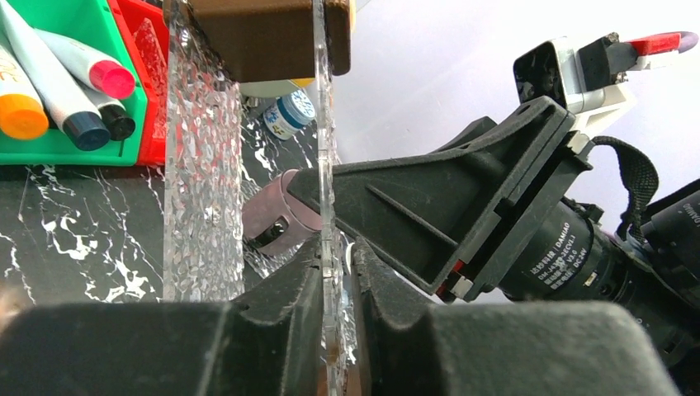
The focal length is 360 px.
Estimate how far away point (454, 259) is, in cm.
15.3
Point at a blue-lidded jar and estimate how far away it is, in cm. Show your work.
Location: (290, 115)
Opposite edges: (269, 130), (309, 99)
Apparent size = √((309 − 269)² + (130 − 99)²) = 51 px
Actual size ≈ 8.8 cm
Distance = focal length × actual size / apparent size = 360 × 8.8 / 51 = 62.1 cm
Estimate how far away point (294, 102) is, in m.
0.591
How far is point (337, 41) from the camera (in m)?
0.155
